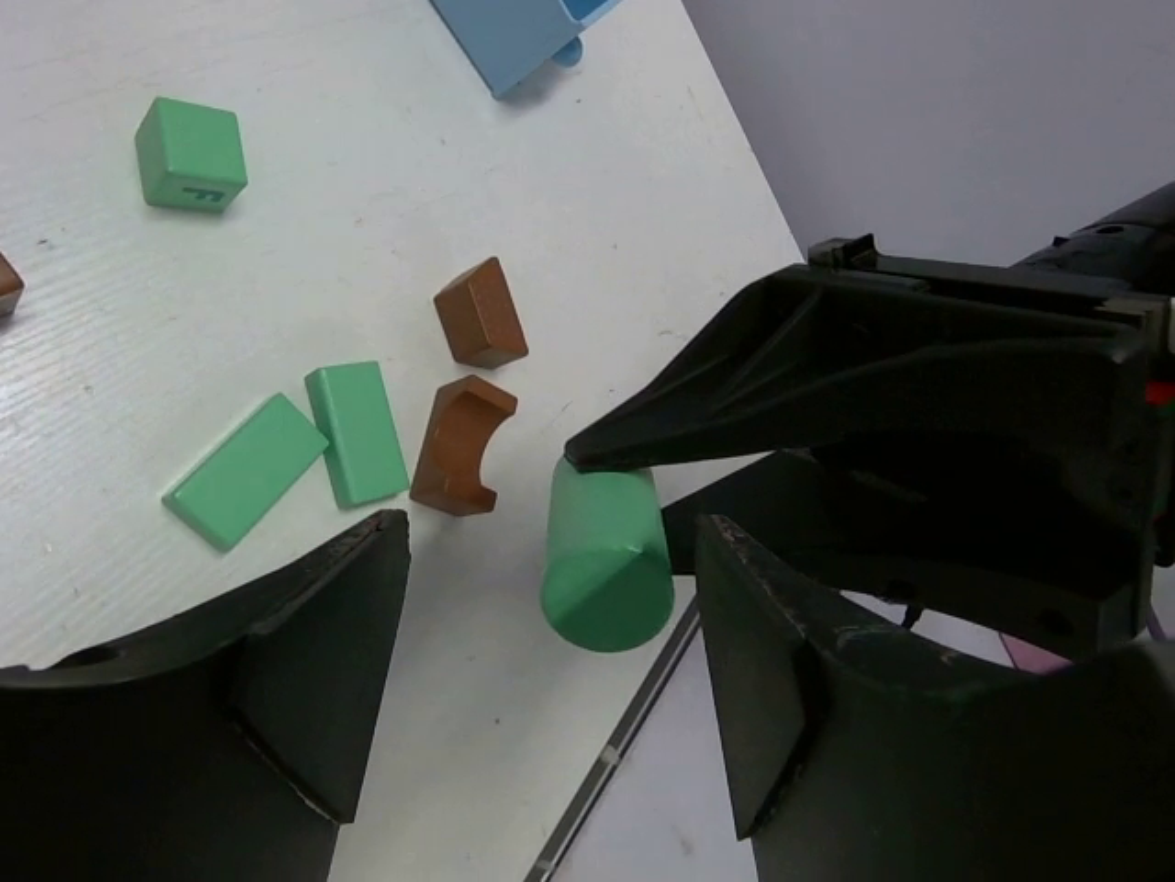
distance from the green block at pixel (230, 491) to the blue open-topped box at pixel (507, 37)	0.283 metres
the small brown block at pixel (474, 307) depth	0.347 metres
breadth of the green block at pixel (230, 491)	0.029 metres
